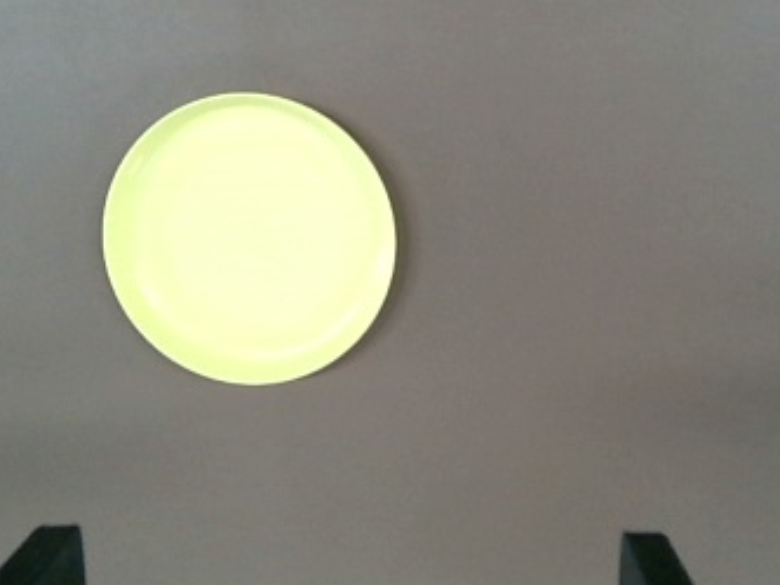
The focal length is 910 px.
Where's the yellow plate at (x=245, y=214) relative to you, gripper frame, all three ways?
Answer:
Left 9.6 centimeters, up 1.8 centimeters and forward 41.4 centimeters
